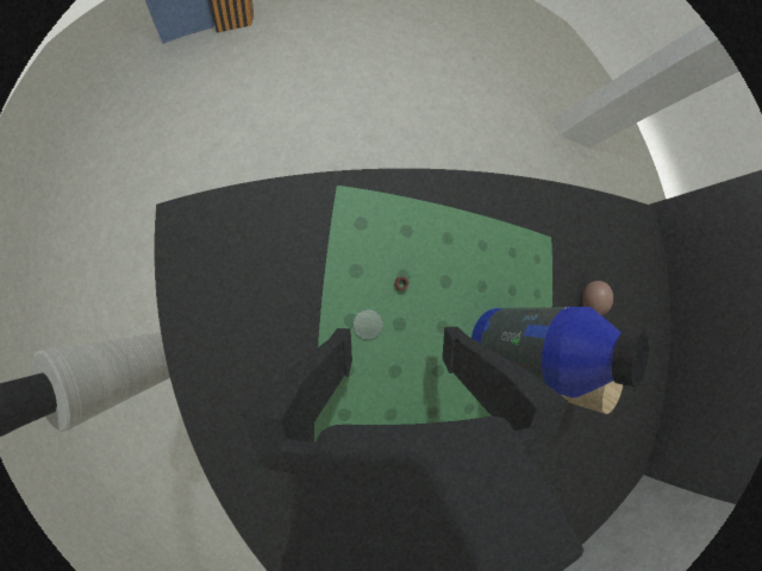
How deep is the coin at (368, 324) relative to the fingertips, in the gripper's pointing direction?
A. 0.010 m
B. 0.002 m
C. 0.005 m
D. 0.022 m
D.
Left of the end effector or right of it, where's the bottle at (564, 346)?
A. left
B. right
B.
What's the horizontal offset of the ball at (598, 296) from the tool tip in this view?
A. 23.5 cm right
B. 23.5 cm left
A.
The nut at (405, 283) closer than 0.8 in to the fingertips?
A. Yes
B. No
B.
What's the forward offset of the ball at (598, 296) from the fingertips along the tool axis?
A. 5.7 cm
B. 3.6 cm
A.
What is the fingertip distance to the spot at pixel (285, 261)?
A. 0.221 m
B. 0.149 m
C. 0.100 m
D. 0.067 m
C.
